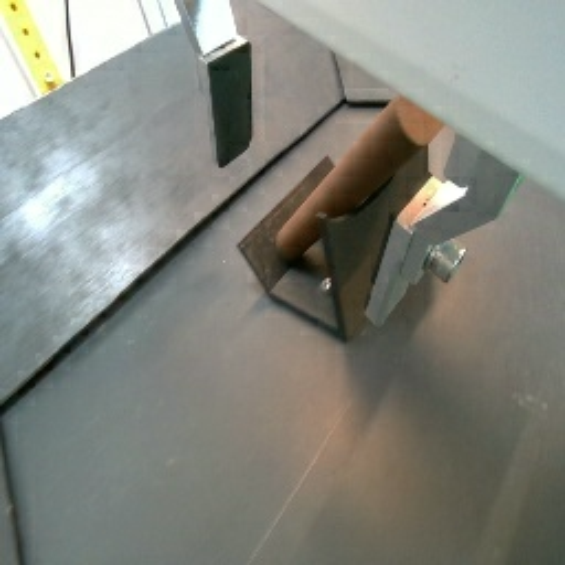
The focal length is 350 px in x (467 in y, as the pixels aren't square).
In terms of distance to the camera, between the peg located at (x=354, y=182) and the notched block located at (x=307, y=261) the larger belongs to the notched block.
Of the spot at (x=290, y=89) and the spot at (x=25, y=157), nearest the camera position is the spot at (x=25, y=157).
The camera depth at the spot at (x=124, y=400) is 26.7 cm.
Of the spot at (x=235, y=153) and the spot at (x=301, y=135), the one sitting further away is the spot at (x=301, y=135).
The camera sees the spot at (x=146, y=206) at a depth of 38.3 cm.
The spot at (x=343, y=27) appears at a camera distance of 7.8 cm.
